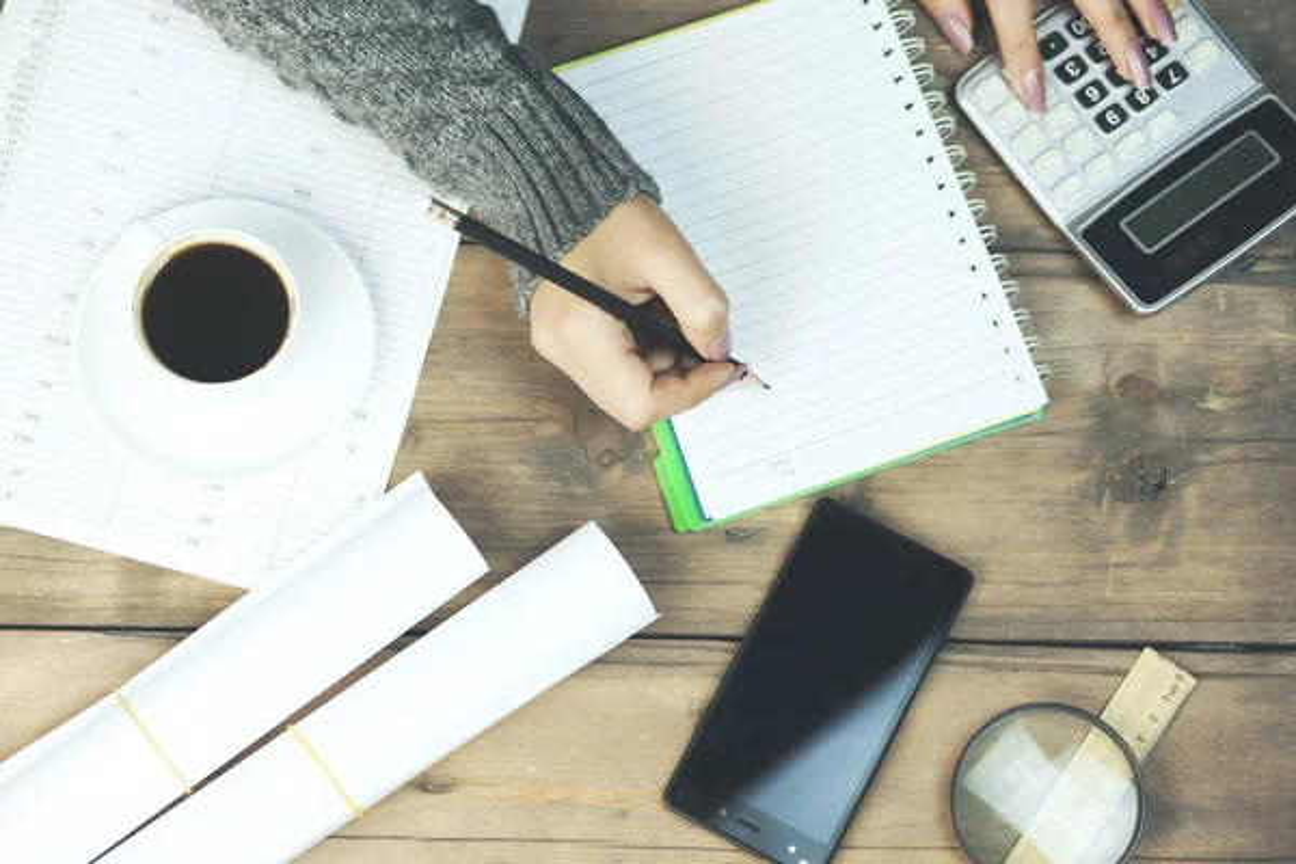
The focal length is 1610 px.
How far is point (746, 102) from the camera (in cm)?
69.6
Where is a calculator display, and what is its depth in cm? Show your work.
Position in the image: (1199, 193)
Edges: (1135, 238), (1269, 145)
Size in the image = √((1269 − 1135)² + (238 − 145)²) = 163 px
Physical size ≈ 7.0 cm
Distance = focal length × physical size / size in the image = 1610 × 7.0 / 163 = 69.1 cm
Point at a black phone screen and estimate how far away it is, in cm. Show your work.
Position in the image: (817, 687)
Edges: (735, 839), (899, 536)
Size in the image = √((899 − 735)² + (839 − 536)²) = 345 px
Physical size ≈ 14.8 cm
Distance = focal length × physical size / size in the image = 1610 × 14.8 / 345 = 69.1 cm
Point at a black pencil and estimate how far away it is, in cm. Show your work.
Position in the image: (577, 286)
Edges: (426, 204), (767, 385)
Size in the image = √((767 − 426)² + (385 − 204)²) = 386 px
Physical size ≈ 15.1 cm
Distance = focal length × physical size / size in the image = 1610 × 15.1 / 386 = 63.0 cm
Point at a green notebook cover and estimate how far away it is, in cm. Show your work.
Position in the image: (687, 495)
Edges: (662, 491), (1042, 417)
Size in the image = √((1042 − 662)² + (491 − 417)²) = 387 px
Physical size ≈ 16.6 cm
Distance = focal length × physical size / size in the image = 1610 × 16.6 / 387 = 69.1 cm
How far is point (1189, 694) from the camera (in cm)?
69.5
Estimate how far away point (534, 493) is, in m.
0.695
